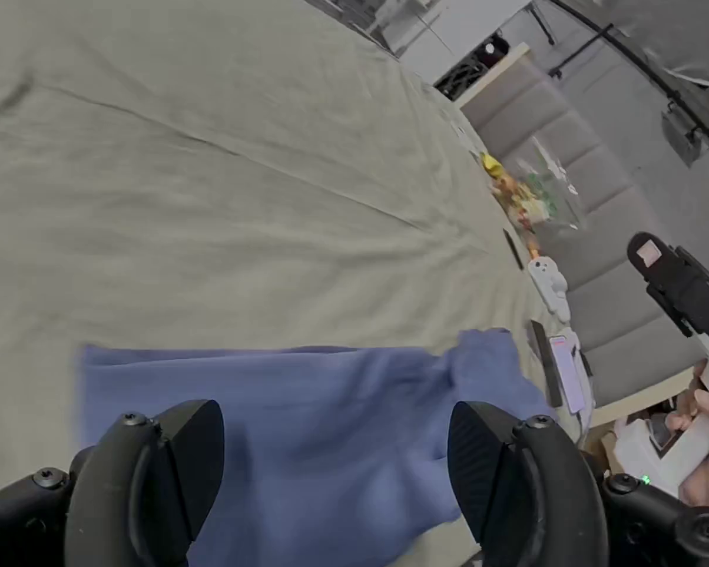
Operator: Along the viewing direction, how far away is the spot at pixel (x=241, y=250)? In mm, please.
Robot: 226mm, roughly.
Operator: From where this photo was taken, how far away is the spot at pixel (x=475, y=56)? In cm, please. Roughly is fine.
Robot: Its depth is about 306cm.
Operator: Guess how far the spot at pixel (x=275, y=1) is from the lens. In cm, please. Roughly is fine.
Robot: Somewhere near 54cm.
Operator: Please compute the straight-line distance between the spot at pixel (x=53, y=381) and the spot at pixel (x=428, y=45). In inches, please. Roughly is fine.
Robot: Just about 142in.
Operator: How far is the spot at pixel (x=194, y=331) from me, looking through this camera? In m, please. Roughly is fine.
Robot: Roughly 0.18m.
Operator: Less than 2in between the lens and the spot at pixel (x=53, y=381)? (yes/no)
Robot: No
